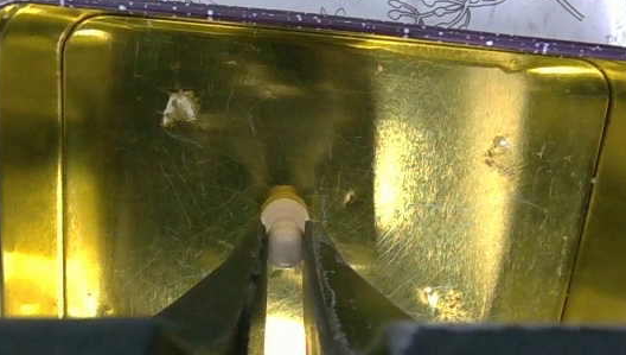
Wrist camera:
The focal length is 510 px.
Give an estimate of the distance between the surface at (548, 71) and the surface at (414, 151). [centimeters] ~4.8 centimeters.
Quick one: the surface at (10, 309) or the surface at (548, 71), which is farther out from the camera? The surface at (548, 71).
Note to self: check how much farther the surface at (451, 122) is from the camera than the surface at (575, 51). [centimeters] ~5.1 centimeters.
From this vantage point, how far off is the surface at (414, 151), in centimeters? ~16.4 centimeters.
Less than 22 centimeters from the camera: is that where the surface at (74, 38) is? Yep.
